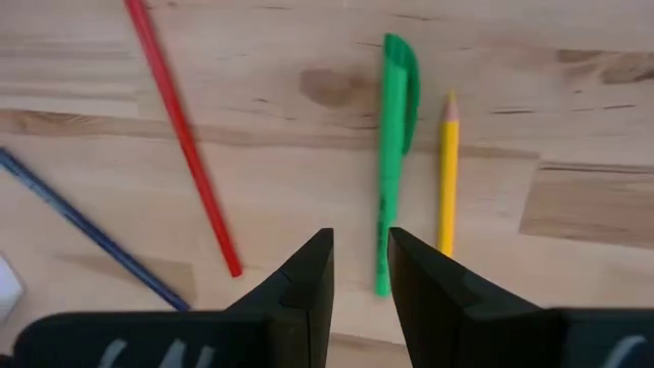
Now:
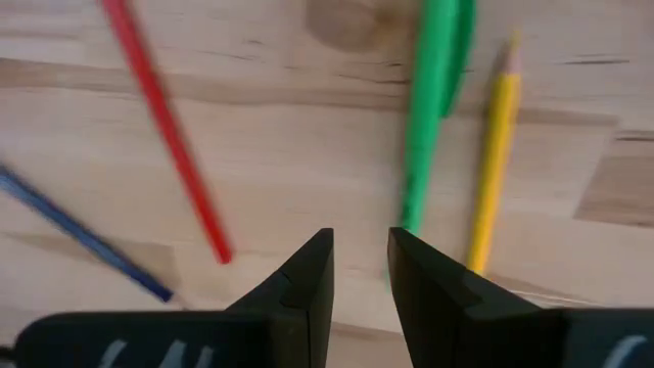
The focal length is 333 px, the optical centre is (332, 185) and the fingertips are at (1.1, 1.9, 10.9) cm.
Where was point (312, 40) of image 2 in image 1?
[305, 99]
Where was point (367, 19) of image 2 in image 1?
[344, 84]
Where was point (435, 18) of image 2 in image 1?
[393, 82]
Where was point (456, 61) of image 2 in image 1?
[409, 111]
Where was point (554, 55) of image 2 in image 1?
[482, 106]
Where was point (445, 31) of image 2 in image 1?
[400, 90]
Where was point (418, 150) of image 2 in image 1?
[387, 179]
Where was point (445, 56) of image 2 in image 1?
[401, 107]
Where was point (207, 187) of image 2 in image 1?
[223, 211]
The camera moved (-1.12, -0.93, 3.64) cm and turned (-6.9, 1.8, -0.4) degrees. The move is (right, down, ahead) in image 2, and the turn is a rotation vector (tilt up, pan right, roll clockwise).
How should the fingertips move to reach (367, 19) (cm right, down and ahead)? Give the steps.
In image 1: (344, 84)
Lens distortion: small
With the camera's turn undone = (344, 84) rotated by (6.9, -1.8, 0.4) degrees = (335, 38)
Disparity in x = 335 - 367 = -32 px
Pixels from centre = 335 - 332 = 3 px
Depth = (focal length × move right - pixels from centre × move ahead) / disparity = (333 × (-1.12) - 3 × 3.64) / (-32) = (-372.96 - 10.92) / (-32) = -383.88 / (-32) = 12.0 cm
Right of the camera = (x - centre x) × depth / focal length = (367 - 332) × 12.0 / 333 = 1.3 cm
Down from the camera = (y - centre y) × depth / focal length = (19 - 185) × 12.0 / 333 = -6.0 cm
From the fingertips = (right, down, depth) - fingertips = (1.3, -6.0, 12.0) - (1.1, 1.9, 10.9) = (0.2, -7.9, 1.1) cm
Between the fingers? no
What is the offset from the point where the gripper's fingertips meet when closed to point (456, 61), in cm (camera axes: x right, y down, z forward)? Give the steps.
In image 1: (409, 111)
Lens distortion: small
With the camera's turn undone = (409, 111) rotated by (6.9, -1.8, 0.4) degrees = (401, 69)
Disparity in x = 401 - 456 = -55 px
Pixels from centre = 401 - 332 = 69 px
Depth = (focal length × move right - pixels from centre × move ahead) / disparity = (333 × (-1.12) - 69 × 3.64) / (-55) = (-372.96 - 251.16) / (-55) = -624.12 / (-55) = 11.3 cm
Right of the camera = (x - centre x) × depth / focal length = (456 - 332) × 11.3 / 333 = 4.2 cm
Down from the camera = (y - centre y) × depth / focal length = (61 - 185) × 11.3 / 333 = -4.2 cm
From the fingertips = (right, down, depth) - fingertips = (4.2, -4.2, 11.3) - (1.1, 1.9, 10.9) = (3.1, -6.1, 0.4) cm
Between the fingers? no
